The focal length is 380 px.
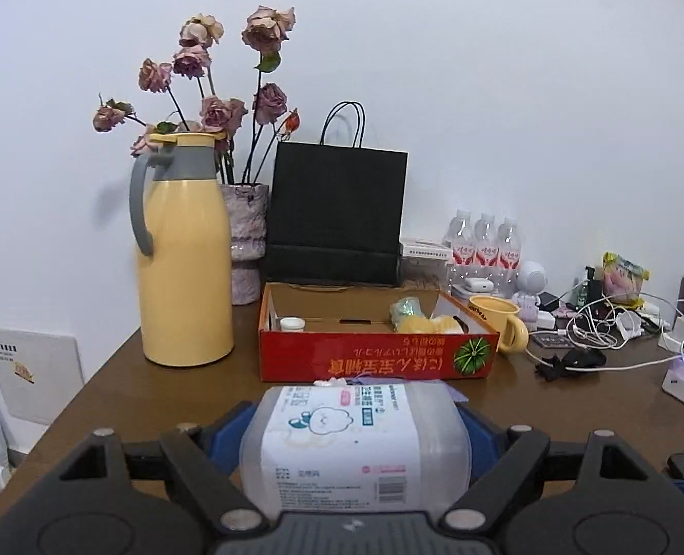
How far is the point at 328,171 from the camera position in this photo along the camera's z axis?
699 mm

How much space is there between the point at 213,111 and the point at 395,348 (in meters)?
0.467

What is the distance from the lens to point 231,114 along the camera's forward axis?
0.574 meters

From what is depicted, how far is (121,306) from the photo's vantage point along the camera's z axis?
2.757 ft

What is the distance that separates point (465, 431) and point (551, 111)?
0.947 metres

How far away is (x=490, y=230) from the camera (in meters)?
0.837

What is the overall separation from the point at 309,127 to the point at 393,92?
19.9 cm

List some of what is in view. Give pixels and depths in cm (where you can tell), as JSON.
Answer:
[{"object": "red cardboard box", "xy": [380, 353], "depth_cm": 47.3}, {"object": "black paper bag", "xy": [336, 215], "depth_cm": 71.8}, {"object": "white label", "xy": [354, 446], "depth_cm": 11.1}, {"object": "yellow mug", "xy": [498, 323]}, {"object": "yellow thermos jug", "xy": [182, 261], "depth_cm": 45.0}]

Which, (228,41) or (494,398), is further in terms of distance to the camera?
(228,41)

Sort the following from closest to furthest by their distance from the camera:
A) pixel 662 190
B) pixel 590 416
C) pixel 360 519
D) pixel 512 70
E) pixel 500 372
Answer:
pixel 360 519 < pixel 590 416 < pixel 500 372 < pixel 512 70 < pixel 662 190

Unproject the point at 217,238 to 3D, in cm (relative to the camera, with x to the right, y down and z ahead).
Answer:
(-16.3, -5.3, 48.1)

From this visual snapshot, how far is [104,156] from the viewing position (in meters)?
0.754

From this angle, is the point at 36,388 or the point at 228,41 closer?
the point at 228,41

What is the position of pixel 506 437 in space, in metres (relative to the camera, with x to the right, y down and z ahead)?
(0.051, 0.048, 0.102)

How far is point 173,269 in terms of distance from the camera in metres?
0.448

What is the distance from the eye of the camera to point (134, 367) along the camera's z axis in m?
0.461

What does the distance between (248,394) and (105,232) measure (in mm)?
639

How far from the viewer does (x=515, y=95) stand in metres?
0.772
